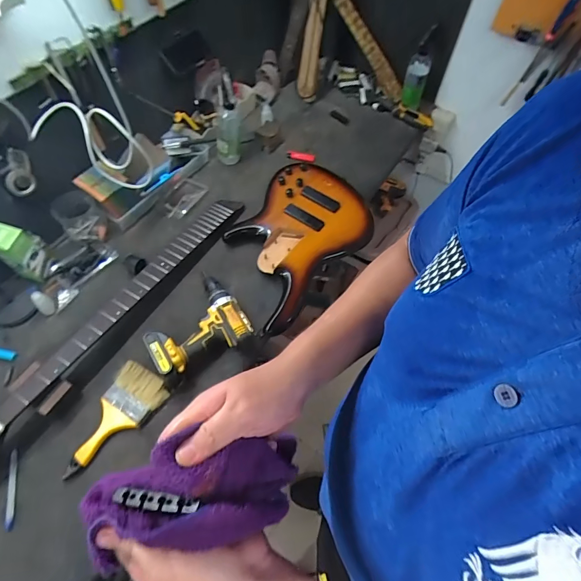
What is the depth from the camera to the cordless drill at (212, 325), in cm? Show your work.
Edge pixels: (151, 359), (237, 300)
Physical size across the view ≈ 22.0 cm
Apparent size = √((237 − 151)² + (359 − 300)²) = 104 px
Focal length ≈ 370 px
Distance = focal length × physical size / apparent size = 370 × 22.0 / 104 = 78.3 cm
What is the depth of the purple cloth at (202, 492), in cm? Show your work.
Edge pixels: (82, 517), (296, 466)
Physical size across the view ≈ 19.0 cm
Apparent size = √((296 − 82)² + (517 − 466)²) = 220 px
Distance = focal length × physical size / apparent size = 370 × 19.0 / 220 = 32.0 cm
